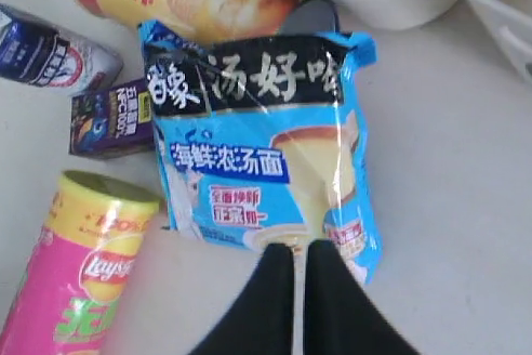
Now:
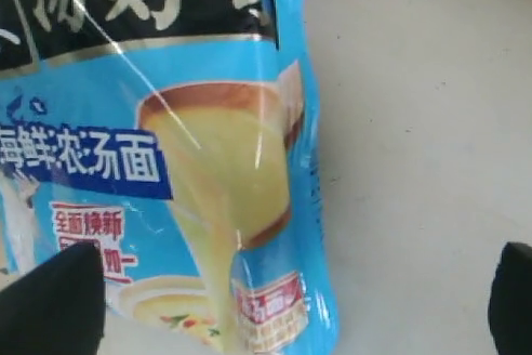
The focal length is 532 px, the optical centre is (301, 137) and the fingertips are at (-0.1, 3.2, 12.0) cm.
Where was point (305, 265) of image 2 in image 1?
[363, 216]
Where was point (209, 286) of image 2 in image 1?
[310, 228]
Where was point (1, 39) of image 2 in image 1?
[187, 100]
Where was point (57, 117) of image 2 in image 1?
[219, 140]
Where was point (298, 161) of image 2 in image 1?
[356, 162]
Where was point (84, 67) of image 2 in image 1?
[240, 116]
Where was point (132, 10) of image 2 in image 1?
[270, 91]
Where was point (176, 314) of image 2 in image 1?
[289, 245]
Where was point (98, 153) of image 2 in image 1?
[246, 160]
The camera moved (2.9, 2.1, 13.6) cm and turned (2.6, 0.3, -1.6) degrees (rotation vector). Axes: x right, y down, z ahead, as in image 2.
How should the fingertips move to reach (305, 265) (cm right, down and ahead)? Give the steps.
Same point in image 1: (363, 216)
Lens distortion: small
Without the rotation = (363, 216) rotated by (-2.6, -0.3, 1.6) degrees = (358, 242)
Disparity in x = 358 − 305 = 53 px
Pixels from centre = 358 − 301 = 57 px
Depth = (focal length × move right − pixels from centre × move ahead) ÷ disparity = (532 × 2.9 − 57 × 13.6) ÷ 53 = (1542.8 − 775.2) ÷ 53 = 767.6 ÷ 53 = 14.5 cm
Right of the camera = (x − centre x) × depth ÷ focal length = (305 − 301) × 14.5 ÷ 532 = 0.1 cm
Down from the camera = (y − centre y) × depth ÷ focal length = (265 − 137) × 14.5 ÷ 532 = 3.5 cm
Offset = (right, down, depth) − fingertips = (0.1, 3.5, 14.5) − (-0.1, 3.2, 12.0) = (0.2, 0.3, 2.5) cm
Between the fingers? no
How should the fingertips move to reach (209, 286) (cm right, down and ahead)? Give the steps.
Same point in image 1: (310, 228)
Lens distortion: small
Without the rotation = (310, 228) rotated by (-2.6, -0.3, 1.6) degrees = (304, 253)
Disparity in x = 304 − 209 = 95 px
Pixels from centre = 304 − 301 = 3 px
Depth = (focal length × move right − pixels from centre × move ahead) ÷ disparity = (532 × 2.9 − 3 × 13.6) ÷ 95 = (1542.8 − 40.8) ÷ 95 = 1502 ÷ 95 = 15.8 cm
Right of the camera = (x − centre x) × depth ÷ focal length = (209 − 301) × 15.8 ÷ 532 = -2.7 cm
Down from the camera = (y − centre y) × depth ÷ focal length = (286 − 137) × 15.8 ÷ 532 = 4.4 cm
Offset = (right, down, depth) − fingertips = (-2.7, 4.4, 15.8) − (-0.1, 3.2, 12.0) = (-2.6, 1.2, 3.8) cm
Between the fingers? no
